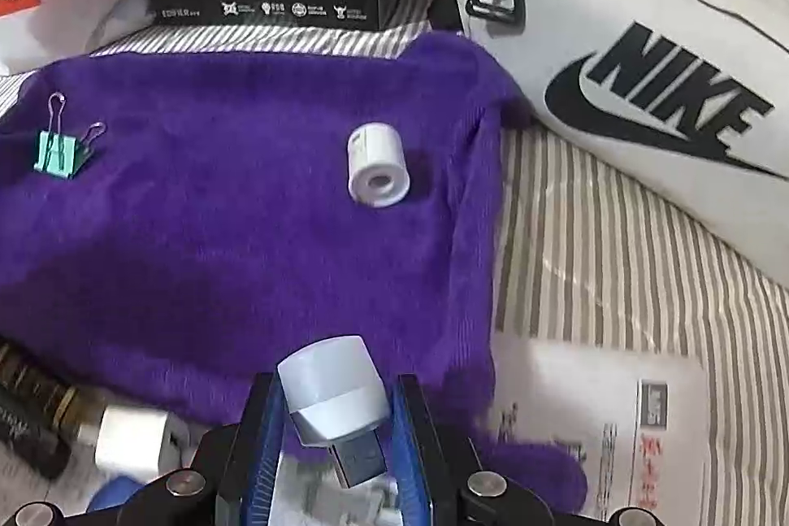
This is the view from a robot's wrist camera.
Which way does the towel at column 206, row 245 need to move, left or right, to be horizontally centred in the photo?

Right

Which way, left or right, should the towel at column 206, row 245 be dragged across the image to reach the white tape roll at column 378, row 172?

Right

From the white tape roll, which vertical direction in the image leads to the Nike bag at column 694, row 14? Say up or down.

Up

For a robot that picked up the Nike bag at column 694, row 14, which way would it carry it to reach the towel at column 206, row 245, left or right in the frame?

Left

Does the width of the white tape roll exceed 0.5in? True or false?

True

